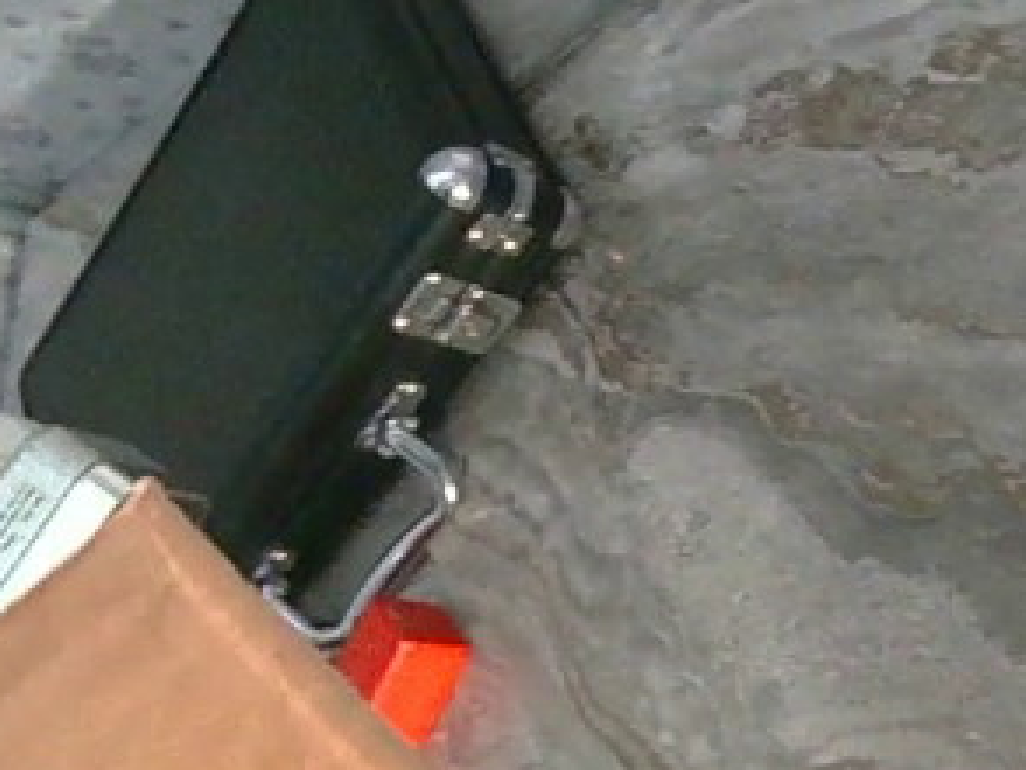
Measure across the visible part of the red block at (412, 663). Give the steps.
True size ≈ 4.2 cm
Opposite edges: (363, 619), (451, 698)
Apparent size = √((451 − 363)² + (698 − 619)²) = 118 px
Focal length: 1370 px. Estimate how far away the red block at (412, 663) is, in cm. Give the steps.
Distance from the camera = focal length × true size / apparent size = 1370 × 4.2 / 118 = 48.8 cm
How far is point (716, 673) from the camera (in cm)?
40.5
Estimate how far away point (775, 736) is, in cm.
38.6
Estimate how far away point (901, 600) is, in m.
0.367
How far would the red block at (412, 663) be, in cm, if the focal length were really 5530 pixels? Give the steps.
Distance from the camera = focal length × true size / apparent size = 5530 × 4.2 / 118 = 196.8 cm
